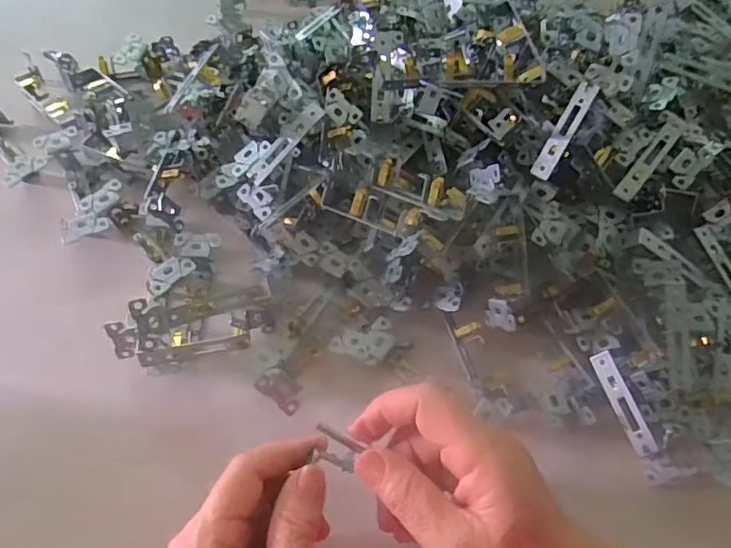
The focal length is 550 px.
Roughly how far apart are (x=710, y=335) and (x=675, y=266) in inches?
1.94

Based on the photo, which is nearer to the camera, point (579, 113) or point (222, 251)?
point (579, 113)

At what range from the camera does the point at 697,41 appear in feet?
1.61

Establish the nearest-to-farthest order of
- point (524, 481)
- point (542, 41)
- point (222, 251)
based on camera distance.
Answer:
point (524, 481)
point (542, 41)
point (222, 251)

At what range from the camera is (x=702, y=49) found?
48.9 centimetres

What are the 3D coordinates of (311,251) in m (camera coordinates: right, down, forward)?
(-0.039, -0.016, 0.397)

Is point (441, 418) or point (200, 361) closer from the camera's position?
point (441, 418)

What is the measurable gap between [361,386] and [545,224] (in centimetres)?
16.8

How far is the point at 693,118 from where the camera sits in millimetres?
434

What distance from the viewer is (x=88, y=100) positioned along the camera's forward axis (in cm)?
46.3

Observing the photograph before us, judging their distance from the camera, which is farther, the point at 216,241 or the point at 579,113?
the point at 216,241

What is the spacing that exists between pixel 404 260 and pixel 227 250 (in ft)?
0.45

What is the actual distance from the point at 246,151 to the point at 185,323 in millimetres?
129

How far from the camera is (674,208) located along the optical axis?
0.42 m

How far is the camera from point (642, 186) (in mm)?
392

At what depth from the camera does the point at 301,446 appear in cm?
30.5

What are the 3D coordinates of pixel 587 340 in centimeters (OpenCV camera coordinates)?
(15.8, 4.7, 38.2)

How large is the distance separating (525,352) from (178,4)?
1.544 ft

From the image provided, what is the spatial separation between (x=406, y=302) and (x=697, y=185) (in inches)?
10.17

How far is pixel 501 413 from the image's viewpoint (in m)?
0.35

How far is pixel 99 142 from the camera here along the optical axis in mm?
454

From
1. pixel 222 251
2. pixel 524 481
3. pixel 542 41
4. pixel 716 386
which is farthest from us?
pixel 222 251

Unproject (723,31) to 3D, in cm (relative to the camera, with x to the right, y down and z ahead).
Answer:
(33.2, -22.4, 49.2)
